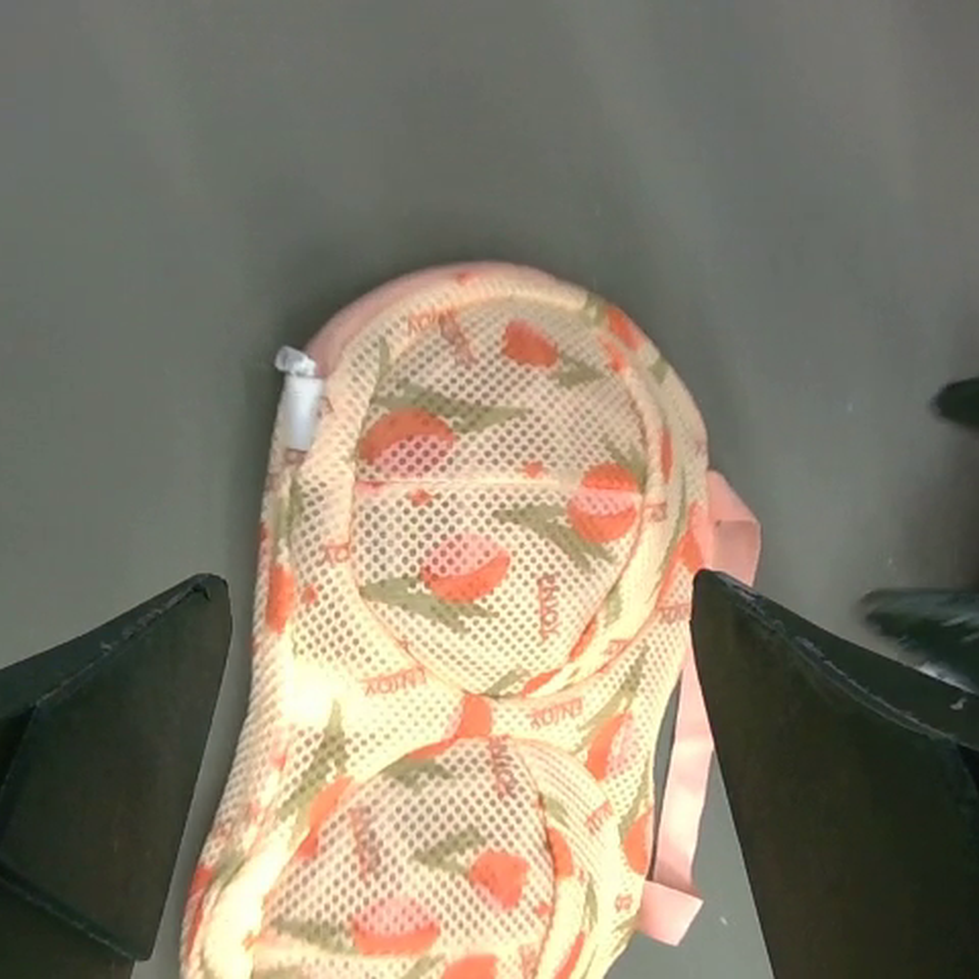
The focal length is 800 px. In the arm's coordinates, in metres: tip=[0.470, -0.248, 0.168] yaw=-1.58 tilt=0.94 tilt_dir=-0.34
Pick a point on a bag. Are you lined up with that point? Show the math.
Bag: pixel (492, 498)
Where the gripper would land if lowered vertically: (319, 550)
Error right in the picture ≈ 0.054 m
Error up in the picture ≈ 0.016 m
Picture right, in the arm's axes = (cos(yaw), sin(yaw)) = (cos(-1.58), sin(-1.58)) = (-0.009, -1.000)
Picture up, in the arm's axes = (-sin(yaw), cos(yaw)) = (1.000, -0.009)
Move = error right · picture right + error up · picture up = 0.054 · (-0.009, -1.000) + 0.016 · (1.000, -0.009) = (0.016, -0.054) m
Goal = tip + move = (0.470, -0.248) + (0.016, -0.054) = (0.486, -0.302) m
Length of the move = √(0.016² + (-0.054)²) = 0.056 m
Lined up (within 0.02 m)? 0.056 ≥ 0.02, so no
